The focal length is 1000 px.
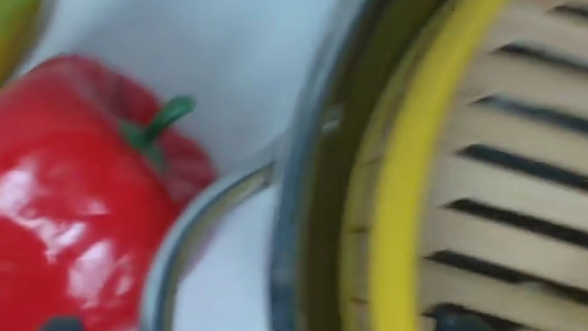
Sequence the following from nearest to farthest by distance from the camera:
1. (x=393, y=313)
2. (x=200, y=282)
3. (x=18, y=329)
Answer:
(x=393, y=313), (x=18, y=329), (x=200, y=282)

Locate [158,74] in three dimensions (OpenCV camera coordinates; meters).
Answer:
(-0.042, -0.028, 0.307)

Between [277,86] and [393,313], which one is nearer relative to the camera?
[393,313]

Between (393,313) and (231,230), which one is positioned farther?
(231,230)

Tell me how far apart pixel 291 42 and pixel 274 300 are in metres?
0.092

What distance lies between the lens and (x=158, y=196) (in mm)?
260

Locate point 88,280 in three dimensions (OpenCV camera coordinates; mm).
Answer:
(-52, 29, 253)

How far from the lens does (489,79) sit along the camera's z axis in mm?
268

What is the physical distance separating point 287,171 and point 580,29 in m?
0.089

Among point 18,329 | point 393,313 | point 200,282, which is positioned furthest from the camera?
point 200,282

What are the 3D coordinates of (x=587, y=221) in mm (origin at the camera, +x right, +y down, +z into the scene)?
(76, 14, 267)

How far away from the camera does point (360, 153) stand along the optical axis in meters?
0.244

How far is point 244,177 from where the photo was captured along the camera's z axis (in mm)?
251

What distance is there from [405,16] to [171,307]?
3.54 inches

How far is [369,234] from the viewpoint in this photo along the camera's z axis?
0.774 ft

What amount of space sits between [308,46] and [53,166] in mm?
92

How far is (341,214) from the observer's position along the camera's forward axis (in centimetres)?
24.4

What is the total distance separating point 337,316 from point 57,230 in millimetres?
73

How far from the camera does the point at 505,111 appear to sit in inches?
10.53

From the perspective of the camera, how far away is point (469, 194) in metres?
0.267

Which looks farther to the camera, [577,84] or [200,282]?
[200,282]

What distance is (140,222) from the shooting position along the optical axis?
10.06 inches

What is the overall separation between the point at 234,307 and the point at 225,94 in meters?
0.065
